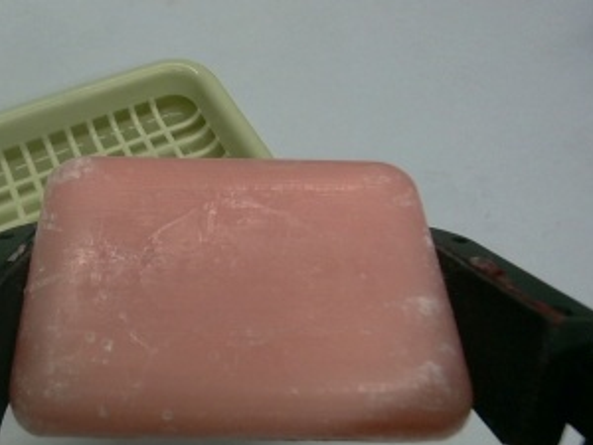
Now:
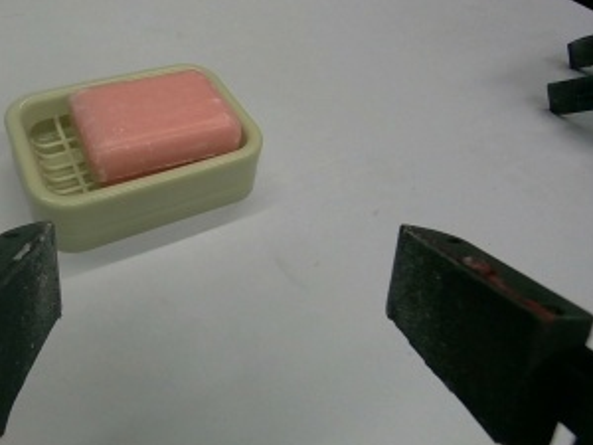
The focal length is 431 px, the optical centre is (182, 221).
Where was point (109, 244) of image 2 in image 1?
hidden
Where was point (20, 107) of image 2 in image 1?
out of view
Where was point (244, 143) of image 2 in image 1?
hidden
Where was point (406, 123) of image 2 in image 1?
[474, 114]
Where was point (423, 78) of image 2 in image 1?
[497, 41]
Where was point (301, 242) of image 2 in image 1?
hidden
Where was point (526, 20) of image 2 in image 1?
out of view
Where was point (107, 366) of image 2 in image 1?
out of view
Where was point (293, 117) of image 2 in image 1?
[322, 116]
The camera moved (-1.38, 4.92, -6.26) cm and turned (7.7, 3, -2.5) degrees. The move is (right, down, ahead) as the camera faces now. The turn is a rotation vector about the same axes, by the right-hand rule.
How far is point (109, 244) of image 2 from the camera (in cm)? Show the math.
Same point in image 1: hidden, so can't triangulate
Depth ~ 21.5 cm
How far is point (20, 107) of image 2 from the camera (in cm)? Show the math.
Same point in image 1: out of view, so can't triangulate
Depth ~ 22.2 cm
